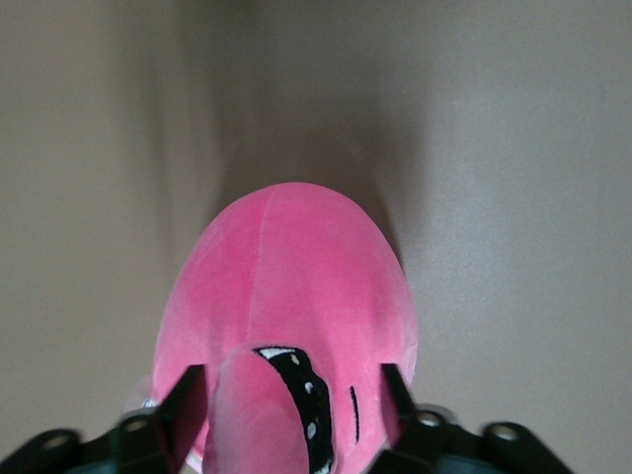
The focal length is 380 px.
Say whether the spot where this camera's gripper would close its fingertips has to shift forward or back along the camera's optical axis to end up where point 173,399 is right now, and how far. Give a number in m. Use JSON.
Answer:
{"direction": "back", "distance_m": 0.037}

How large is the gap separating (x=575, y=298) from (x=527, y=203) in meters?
0.074

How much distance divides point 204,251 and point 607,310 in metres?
0.266

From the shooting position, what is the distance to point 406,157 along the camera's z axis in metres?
0.265

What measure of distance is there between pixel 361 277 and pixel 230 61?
0.628ft

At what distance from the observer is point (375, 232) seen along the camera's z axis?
226mm

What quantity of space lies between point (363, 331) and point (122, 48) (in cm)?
27.9

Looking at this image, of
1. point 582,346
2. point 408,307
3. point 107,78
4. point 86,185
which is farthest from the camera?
point 86,185

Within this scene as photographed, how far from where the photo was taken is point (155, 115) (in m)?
0.296

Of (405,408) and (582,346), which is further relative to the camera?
(582,346)

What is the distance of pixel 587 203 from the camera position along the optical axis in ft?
0.811

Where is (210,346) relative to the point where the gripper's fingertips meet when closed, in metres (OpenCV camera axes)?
(-0.036, -0.013, 0.003)

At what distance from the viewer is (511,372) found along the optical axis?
279 millimetres

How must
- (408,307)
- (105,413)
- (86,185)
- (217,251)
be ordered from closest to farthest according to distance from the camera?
(217,251)
(408,307)
(86,185)
(105,413)

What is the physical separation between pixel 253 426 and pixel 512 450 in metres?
0.071

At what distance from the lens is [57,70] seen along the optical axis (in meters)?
0.306

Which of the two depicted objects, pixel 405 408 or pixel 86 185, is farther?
pixel 86 185

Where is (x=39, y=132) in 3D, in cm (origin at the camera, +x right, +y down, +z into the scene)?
(-23.6, -8.9, 32.0)

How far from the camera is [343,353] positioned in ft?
0.555

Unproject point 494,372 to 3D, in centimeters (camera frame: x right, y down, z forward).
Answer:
(13.1, 10.0, 28.2)

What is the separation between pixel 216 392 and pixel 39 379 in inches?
14.24

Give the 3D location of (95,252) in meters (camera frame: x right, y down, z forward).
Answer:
(-0.196, 0.012, 0.333)

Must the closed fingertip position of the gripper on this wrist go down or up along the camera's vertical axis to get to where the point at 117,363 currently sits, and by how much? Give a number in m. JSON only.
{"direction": "down", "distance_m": 0.057}

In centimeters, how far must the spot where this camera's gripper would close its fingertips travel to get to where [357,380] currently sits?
3.1

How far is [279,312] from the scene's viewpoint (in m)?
0.162

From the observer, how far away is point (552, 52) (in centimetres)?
23.4

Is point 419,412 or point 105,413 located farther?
point 105,413
